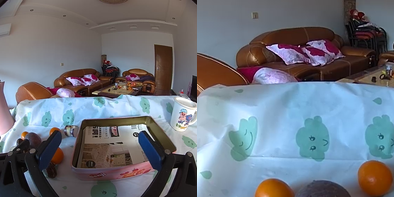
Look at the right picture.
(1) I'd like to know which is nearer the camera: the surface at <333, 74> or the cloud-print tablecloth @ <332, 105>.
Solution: Should be the cloud-print tablecloth @ <332, 105>.
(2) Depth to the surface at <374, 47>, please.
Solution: It's about 3.80 meters away.
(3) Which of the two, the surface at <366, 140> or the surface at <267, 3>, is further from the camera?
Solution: Looks like the surface at <267, 3>.
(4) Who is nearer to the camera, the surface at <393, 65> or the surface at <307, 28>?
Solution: The surface at <393, 65> sits closer.
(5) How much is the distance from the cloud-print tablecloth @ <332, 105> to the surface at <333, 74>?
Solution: I get 2.26 meters.
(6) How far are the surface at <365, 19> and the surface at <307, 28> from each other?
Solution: It comes to 1.70 meters.
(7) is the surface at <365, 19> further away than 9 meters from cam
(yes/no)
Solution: No
